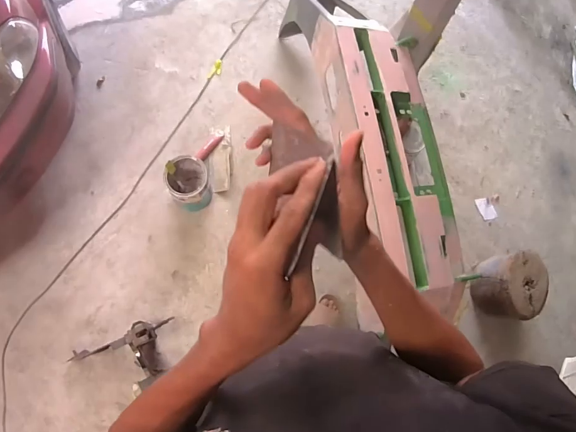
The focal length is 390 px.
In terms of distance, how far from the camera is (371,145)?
0.98 metres

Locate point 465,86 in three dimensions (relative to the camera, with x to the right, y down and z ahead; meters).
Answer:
(1.047, -0.742, 2.011)

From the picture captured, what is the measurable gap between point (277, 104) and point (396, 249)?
0.65 metres

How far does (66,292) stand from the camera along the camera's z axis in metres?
1.47

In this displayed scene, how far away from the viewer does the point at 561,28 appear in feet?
8.52

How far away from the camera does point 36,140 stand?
1167mm

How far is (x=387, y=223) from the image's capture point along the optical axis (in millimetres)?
922

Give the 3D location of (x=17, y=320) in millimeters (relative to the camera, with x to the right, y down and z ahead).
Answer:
(-1215, 506, 1399)

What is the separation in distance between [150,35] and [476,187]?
186.6 centimetres

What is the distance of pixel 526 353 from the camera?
1.53 metres

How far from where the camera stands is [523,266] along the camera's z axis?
1.39 meters

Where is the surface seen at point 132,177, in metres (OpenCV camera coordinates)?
(-0.701, -0.163, 1.643)

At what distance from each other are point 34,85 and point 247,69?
1043mm

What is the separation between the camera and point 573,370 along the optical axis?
988 millimetres

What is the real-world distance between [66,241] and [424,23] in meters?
1.68

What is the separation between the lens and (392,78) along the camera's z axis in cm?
106.1
